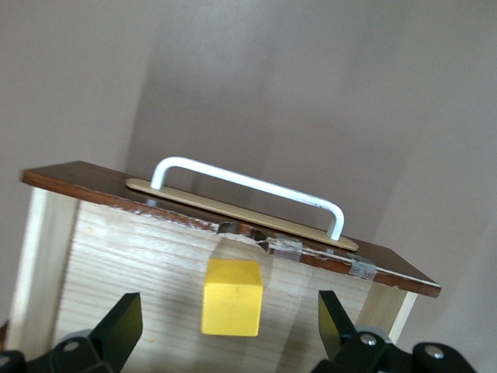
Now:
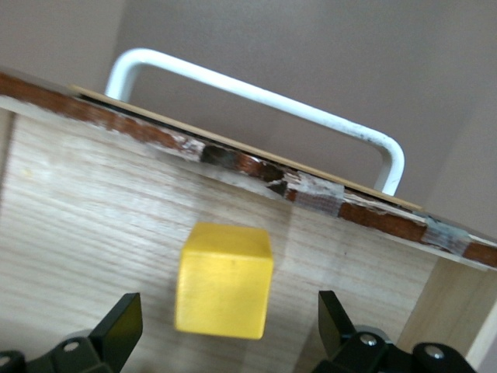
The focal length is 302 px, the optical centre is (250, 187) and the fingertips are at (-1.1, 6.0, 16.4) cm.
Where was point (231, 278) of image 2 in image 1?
[236, 299]
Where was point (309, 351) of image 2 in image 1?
[291, 343]
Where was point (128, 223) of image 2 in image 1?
[161, 261]
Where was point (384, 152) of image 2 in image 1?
[331, 213]
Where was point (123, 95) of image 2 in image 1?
[161, 185]
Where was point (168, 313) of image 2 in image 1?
[192, 322]
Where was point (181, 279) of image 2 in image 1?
[204, 301]
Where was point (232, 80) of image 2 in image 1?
[232, 174]
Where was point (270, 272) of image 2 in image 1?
[261, 294]
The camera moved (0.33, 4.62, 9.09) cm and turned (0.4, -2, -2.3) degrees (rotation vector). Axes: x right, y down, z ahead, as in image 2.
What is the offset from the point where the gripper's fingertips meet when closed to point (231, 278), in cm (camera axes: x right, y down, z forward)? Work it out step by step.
Match in image 1: (236, 299)
Lens distortion: small
Corrected for the turn = (236, 299) rotated by (-0.4, 2, 2.3) degrees = (242, 301)
Parallax in y = 301 - 278 = 23 px
Pixels from centre = 301 - 187 = 114 px
Depth = (focal length × move down - pixels from centre × move ahead) / parallax = (302 × 4.62 - 114 × 9.09) / 23 = (1395.24 - 1036.26) / 23 = 358.98 / 23 = 15.6 cm
Right of the camera = (x - centre x) × depth / focal length = (231 - 250) × 15.6 / 302 = -1.0 cm
Down from the camera = (y - centre y) × depth / focal length = (278 - 187) × 15.6 / 302 = 4.7 cm
From the fingertips = (right, down, depth) - fingertips = (-1.0, 4.7, 15.6) - (-1.1, 6.0, 16.4) = (0.1, -1.3, -0.8) cm
Is that point where the fingertips would close? maybe
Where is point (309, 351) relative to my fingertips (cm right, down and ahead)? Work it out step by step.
Match in image 1: (291, 343)
Lens distortion: small, but the shift is too small to rely on once the turn is undone
Depth ≈ 22.3 cm
Right of the camera = (x - centre x) × depth / focal length = (309 - 250) × 22.3 / 302 = 4.4 cm
Down from the camera = (y - centre y) × depth / focal length = (351 - 187) × 22.3 / 302 = 12.1 cm
From the fingertips = (right, down, depth) - fingertips = (4.4, 12.1, 22.3) - (-1.1, 6.0, 16.4) = (5.5, 6.1, 5.9) cm
Is that point where the fingertips would close? no
